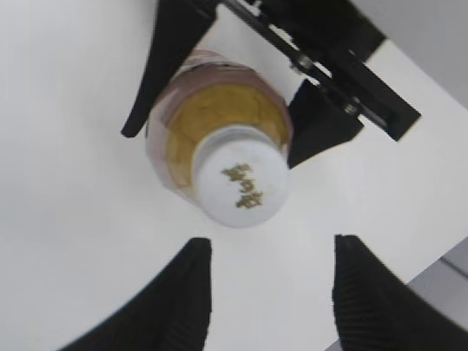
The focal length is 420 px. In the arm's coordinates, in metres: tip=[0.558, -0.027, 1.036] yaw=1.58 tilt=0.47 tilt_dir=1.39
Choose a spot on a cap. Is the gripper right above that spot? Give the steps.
Cap: pixel (240, 184)
Going straight down, the gripper lands at: (228, 210)
Error right in the image ≈ 0.005 m
Error up in the image ≈ 0.009 m
Image right, in the arm's axes = (cos(yaw), sin(yaw)) = (cos(1.58), sin(1.58)) = (-0.009, 1.000)
Image up, in the arm's axes = (-sin(yaw), cos(yaw)) = (-1.000, -0.009)
Move = error right * image right + error up * image up = 0.005 * (-0.009, 1.000) + 0.009 * (-1.000, -0.009) = (-0.009, 0.005) m
New position = tip + move = (0.558, -0.027) + (-0.009, 0.005) = (0.549, -0.022) m
Length of the move = sqrt((-0.009)^2 + 0.005^2) = 0.010 m
Lined up (within 0.02 m)? 0.010 < 0.02, so yes
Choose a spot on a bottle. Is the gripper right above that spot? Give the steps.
Bottle: pixel (187, 120)
Going straight down, the gripper lands at: (228, 210)
Error right in the image ≈ 0.004 m
Error up in the image ≈ 0.015 m
Image right, in the arm's axes = (cos(yaw), sin(yaw)) = (cos(1.58), sin(1.58)) = (-0.009, 1.000)
Image up, in the arm's axes = (-sin(yaw), cos(yaw)) = (-1.000, -0.009)
Move = error right * image right + error up * image up = 0.004 * (-0.009, 1.000) + 0.015 * (-1.000, -0.009) = (-0.015, 0.004) m
New position = tip + move = (0.558, -0.027) + (-0.015, 0.004) = (0.543, -0.023) m
Length of the move = sqrt((-0.015)^2 + 0.004^2) = 0.016 m
Lined up (within 0.02 m)? 0.016 < 0.02, so yes
